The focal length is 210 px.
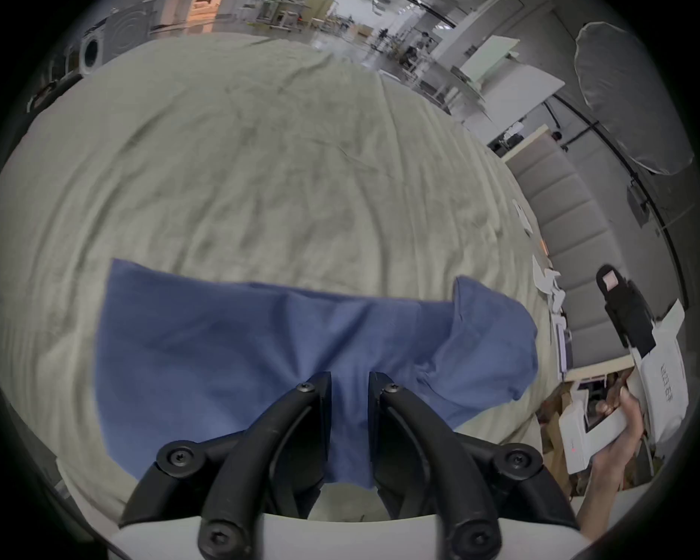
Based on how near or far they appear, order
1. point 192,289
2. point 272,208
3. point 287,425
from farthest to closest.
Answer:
point 272,208 > point 192,289 > point 287,425

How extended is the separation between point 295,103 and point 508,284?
18.63 inches

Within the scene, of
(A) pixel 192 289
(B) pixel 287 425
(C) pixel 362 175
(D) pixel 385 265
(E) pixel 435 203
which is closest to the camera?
(B) pixel 287 425

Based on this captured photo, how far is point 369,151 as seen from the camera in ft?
0.848

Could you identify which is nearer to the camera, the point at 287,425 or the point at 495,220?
the point at 287,425

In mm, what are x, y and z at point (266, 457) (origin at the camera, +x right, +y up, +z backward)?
(-25, -52, -45)

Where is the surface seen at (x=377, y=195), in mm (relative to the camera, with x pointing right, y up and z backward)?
(31, 97, -229)

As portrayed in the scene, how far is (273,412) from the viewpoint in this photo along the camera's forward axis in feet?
0.222

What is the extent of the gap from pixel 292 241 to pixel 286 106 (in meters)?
0.224

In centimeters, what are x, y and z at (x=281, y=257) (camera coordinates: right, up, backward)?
(-5.2, 1.7, -15.4)

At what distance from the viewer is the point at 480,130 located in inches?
81.50

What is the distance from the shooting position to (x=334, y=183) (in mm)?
205

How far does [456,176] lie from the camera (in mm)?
379

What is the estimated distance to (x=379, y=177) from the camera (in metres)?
0.244

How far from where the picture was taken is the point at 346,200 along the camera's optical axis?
0.668 feet

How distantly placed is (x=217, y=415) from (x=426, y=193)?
341 mm

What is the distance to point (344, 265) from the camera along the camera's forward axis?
17.7 centimetres

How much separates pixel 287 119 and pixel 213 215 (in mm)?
173

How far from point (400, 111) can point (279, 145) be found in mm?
393

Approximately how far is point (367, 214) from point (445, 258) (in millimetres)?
116

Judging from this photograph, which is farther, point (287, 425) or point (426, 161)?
point (426, 161)

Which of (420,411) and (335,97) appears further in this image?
(335,97)

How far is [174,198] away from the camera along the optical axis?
4.94 inches
